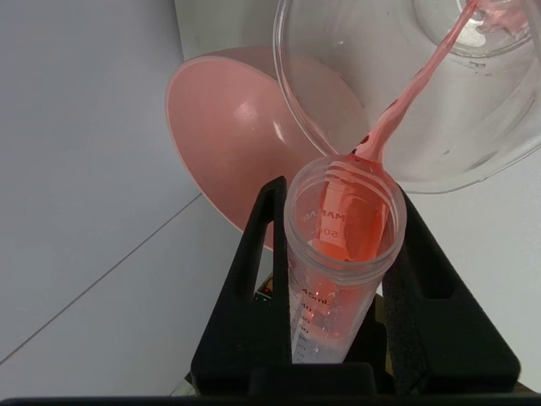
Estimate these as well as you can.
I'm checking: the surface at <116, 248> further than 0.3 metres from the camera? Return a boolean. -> true
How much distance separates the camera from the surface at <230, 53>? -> 0.186 metres
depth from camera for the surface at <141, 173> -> 0.356 metres
